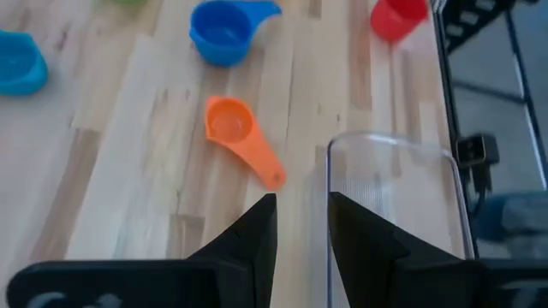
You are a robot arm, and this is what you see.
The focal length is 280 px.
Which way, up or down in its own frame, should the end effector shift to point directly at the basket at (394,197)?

Down.

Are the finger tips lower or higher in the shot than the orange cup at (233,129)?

Lower.

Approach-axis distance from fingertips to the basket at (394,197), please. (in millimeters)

252 mm.

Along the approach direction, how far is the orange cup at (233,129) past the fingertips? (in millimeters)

245 mm.

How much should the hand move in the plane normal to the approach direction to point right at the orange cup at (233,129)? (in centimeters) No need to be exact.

Left 7 cm; down 3 cm.

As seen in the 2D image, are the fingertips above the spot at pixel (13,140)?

No.

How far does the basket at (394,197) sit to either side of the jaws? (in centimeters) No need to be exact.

Right 16 cm.

